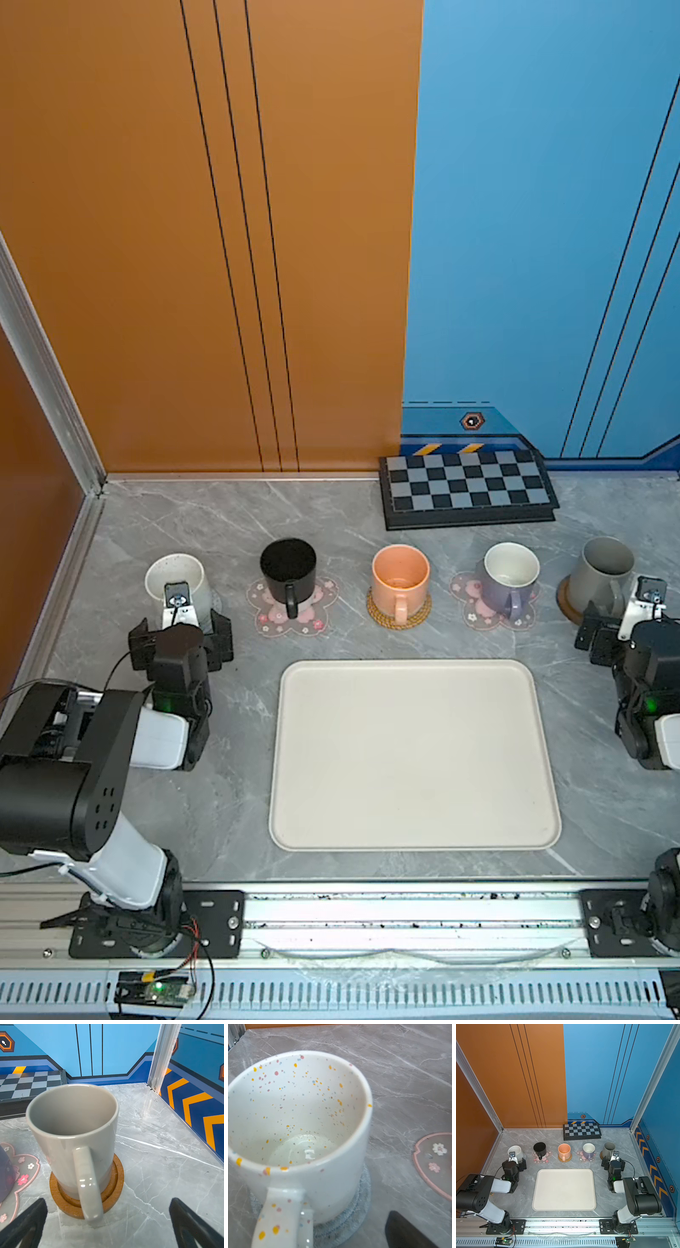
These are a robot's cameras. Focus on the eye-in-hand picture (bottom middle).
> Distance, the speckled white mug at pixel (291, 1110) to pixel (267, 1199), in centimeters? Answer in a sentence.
My estimate is 9.6 cm.
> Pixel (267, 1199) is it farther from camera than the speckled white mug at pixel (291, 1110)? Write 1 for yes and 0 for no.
0
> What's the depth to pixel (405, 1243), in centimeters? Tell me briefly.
9.3 cm, roughly.
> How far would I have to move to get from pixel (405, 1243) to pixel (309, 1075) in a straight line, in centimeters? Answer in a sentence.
That's roughly 10.8 cm.
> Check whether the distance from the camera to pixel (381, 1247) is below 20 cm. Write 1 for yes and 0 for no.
1
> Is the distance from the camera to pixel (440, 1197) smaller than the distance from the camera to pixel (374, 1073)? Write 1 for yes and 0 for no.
1
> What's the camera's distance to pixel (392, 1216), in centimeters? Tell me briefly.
Looks like 10.3 cm.
